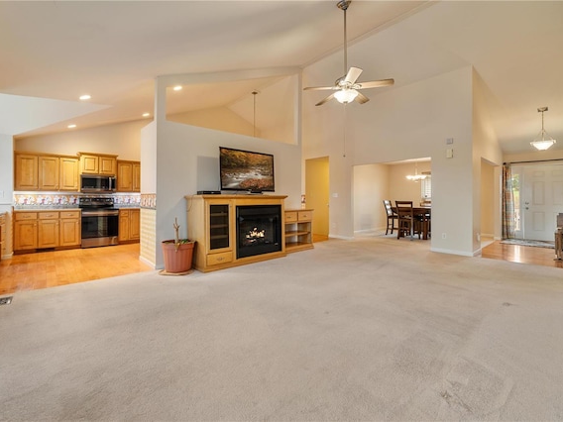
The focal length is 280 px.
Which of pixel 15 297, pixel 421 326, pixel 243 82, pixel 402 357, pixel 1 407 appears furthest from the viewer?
pixel 243 82

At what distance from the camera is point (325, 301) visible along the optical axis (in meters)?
2.97

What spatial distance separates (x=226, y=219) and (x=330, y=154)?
4665mm

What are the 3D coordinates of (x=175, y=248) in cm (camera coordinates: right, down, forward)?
(-156, 54, 397)

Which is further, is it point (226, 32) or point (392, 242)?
point (392, 242)

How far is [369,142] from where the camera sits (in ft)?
23.7

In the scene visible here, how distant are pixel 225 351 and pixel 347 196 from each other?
624 centimetres

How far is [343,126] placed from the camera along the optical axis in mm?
7737

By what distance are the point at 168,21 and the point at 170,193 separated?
2.45m

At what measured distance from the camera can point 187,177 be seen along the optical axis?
15.2ft

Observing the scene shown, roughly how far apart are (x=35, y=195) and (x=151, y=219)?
135 inches

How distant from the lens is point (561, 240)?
532cm

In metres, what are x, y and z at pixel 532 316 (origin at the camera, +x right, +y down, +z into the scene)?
(2.33, 0.98, 2.69)

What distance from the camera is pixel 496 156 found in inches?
291

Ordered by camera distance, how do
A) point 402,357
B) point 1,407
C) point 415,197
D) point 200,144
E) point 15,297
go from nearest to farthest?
point 1,407 → point 402,357 → point 15,297 → point 200,144 → point 415,197

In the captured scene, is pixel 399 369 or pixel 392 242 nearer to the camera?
pixel 399 369

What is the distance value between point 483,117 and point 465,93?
3.42 feet

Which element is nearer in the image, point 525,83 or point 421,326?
point 421,326

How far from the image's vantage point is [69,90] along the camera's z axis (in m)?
3.89

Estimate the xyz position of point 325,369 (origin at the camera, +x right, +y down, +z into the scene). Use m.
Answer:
(0.28, 1.01, 1.78)

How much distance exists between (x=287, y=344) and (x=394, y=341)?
32.5 inches

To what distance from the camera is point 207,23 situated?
3009 millimetres

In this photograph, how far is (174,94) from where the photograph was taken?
5.47m
